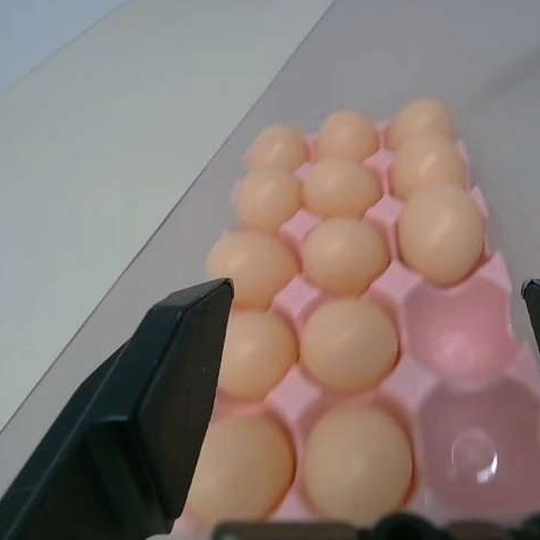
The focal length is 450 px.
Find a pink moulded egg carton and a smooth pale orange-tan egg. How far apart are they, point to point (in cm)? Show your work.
Pink moulded egg carton: at (469, 421), depth ≈ 16.2 cm
Smooth pale orange-tan egg: at (357, 452), depth ≈ 13.7 cm
Gap across the image ≈ 4.2 cm
Depth gap = 16.2 - 13.7 = 2.5 cm
Total distance = sqrt(gap across the image^2 + depth gap^2) = sqrt(4.2^2 + 2.5^2) = 4.9 cm
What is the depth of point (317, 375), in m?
0.161
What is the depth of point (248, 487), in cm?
14.2
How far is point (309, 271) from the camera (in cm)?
19.2
